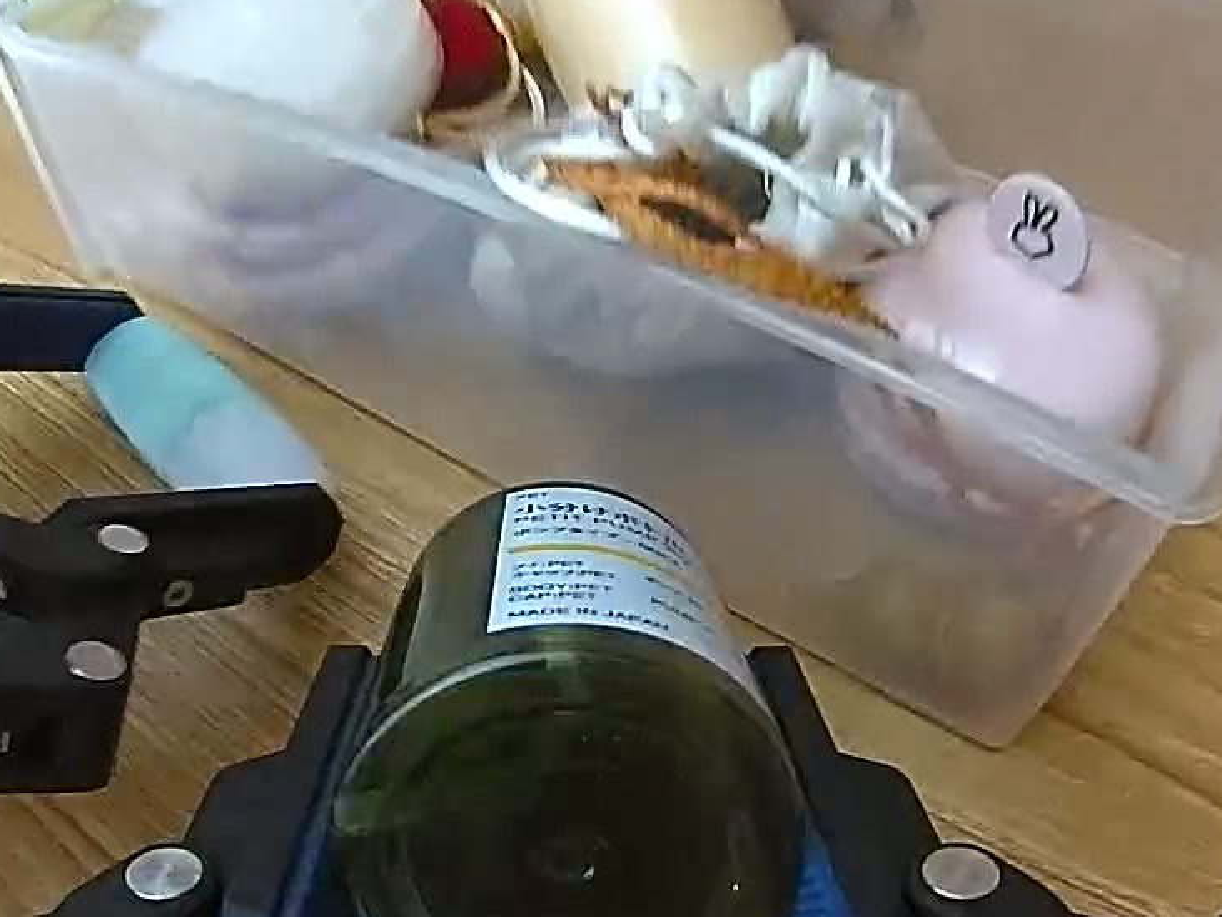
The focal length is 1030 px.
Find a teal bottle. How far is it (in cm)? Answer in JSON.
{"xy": [194, 410], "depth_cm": 18.6}
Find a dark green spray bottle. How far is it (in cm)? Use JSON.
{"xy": [570, 769], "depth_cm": 8.5}
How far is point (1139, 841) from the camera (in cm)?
13.4
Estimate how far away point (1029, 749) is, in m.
0.15
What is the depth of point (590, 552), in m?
0.10
